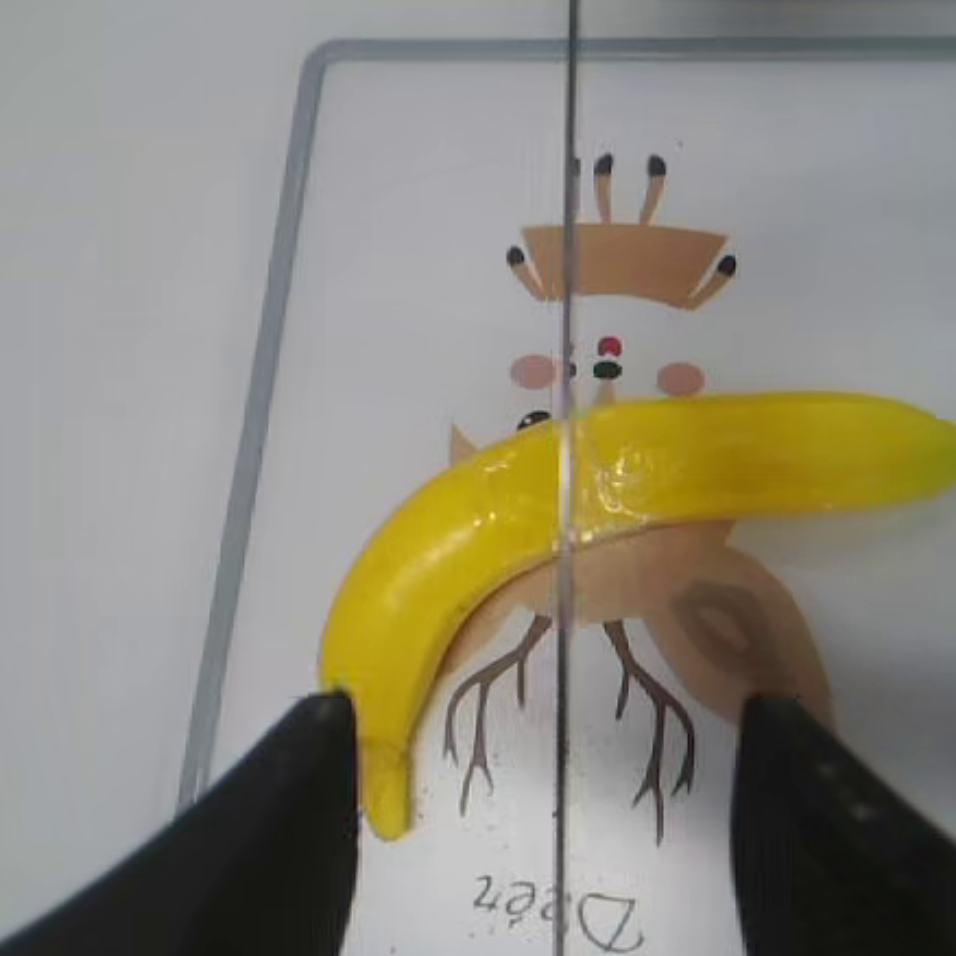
wrist view, how much up or down to line the jaws with the blade located at 568,217?

Up by 3.7 cm.

How far should you strafe to line up with the blade located at 568,217?

Right by 1.0 cm.

Would a 16 cm advance of the TCP along its approach vector fall short of the blade located at 568,217? True or false?

True.

